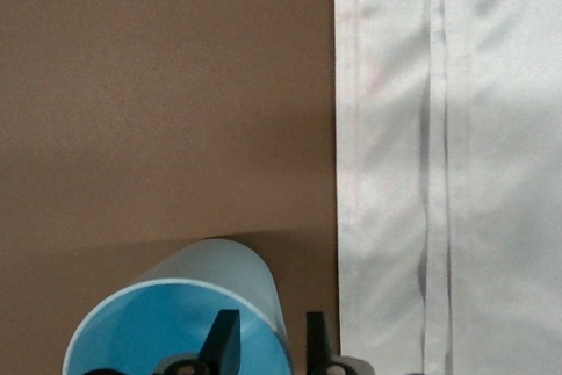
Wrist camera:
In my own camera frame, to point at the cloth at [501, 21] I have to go up.
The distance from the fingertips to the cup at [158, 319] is 7.5 centimetres.
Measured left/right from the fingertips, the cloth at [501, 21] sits 10.4 centimetres right.
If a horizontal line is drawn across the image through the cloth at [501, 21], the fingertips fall below it.
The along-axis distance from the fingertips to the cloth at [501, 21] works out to 5.7 centimetres.
